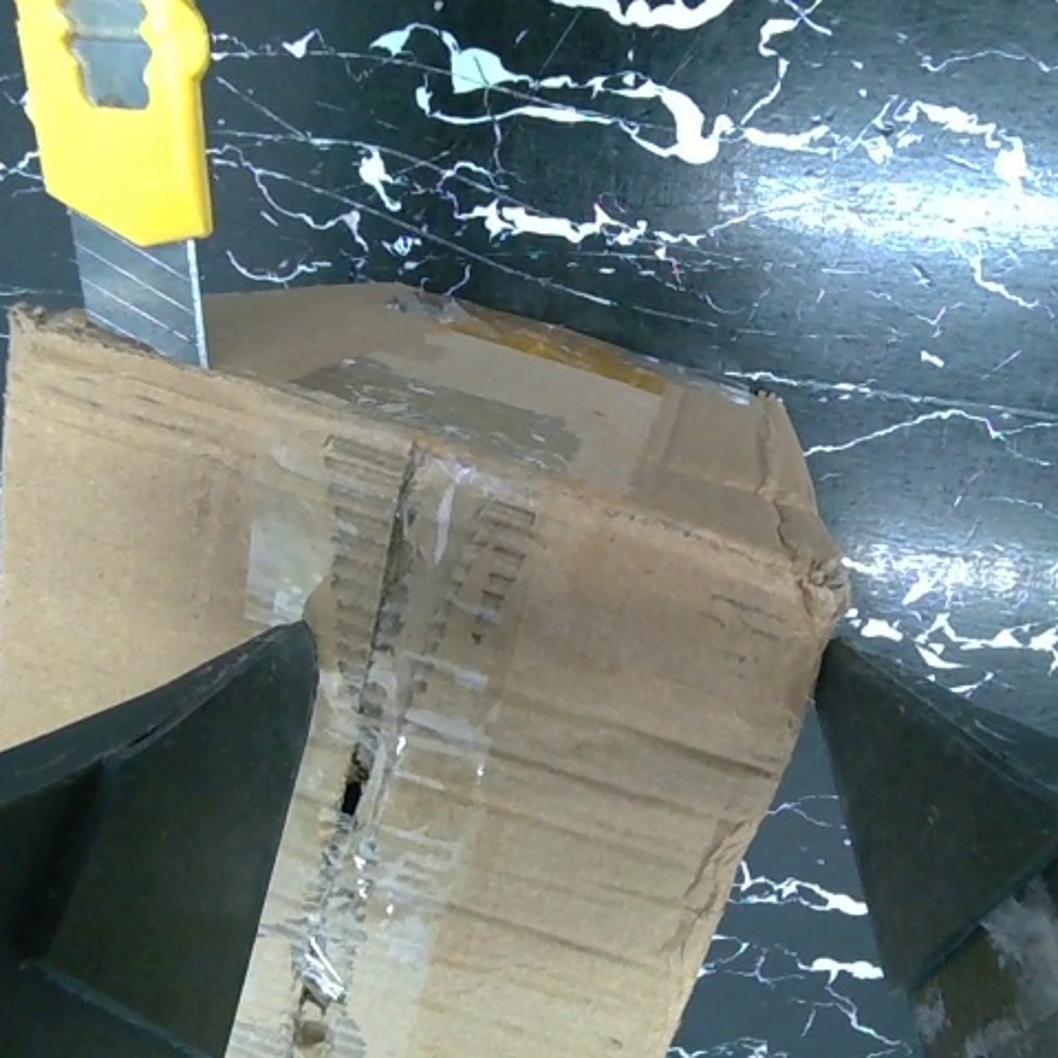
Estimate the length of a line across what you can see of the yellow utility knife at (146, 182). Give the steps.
Actual size ≈ 2.4 cm
Edges: (45, 184), (208, 182)
Apparent size = √((208 − 45)² + (184 − 182)²) = 163 px
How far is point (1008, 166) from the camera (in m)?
0.269
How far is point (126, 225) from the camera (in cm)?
12.5
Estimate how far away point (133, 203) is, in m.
0.123
